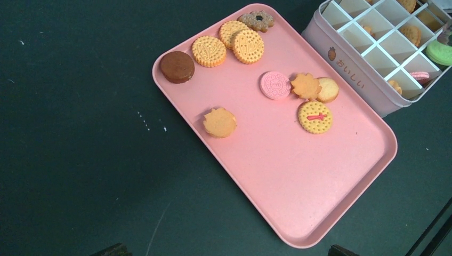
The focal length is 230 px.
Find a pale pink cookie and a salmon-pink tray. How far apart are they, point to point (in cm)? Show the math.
Pale pink cookie: pixel (275, 85), depth ≈ 32.7 cm
Salmon-pink tray: pixel (298, 181), depth ≈ 29.5 cm
Offset across the image ≈ 13.1 cm
Depth offset = 32.7 − 29.5 = 3.2 cm
Distance = √(offset across the image² + depth offset²) = √(13.1² + 3.2²) = 13.5 cm
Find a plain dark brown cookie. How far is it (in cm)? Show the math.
Position in the image: (177, 66)
Edges: (163, 75), (192, 58)
Size in pixels = √((192 − 163)² + (75 − 58)²) = 34 px
Real size ≈ 4.4 cm
Depth = focal length × real size ÷ size in pixels = 230 × 4.4 ÷ 34 = 29.8 cm
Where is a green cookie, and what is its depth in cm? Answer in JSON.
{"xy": [439, 52], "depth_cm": 32.5}
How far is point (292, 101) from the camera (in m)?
0.328
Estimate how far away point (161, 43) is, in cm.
33.3
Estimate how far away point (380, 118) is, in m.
0.324
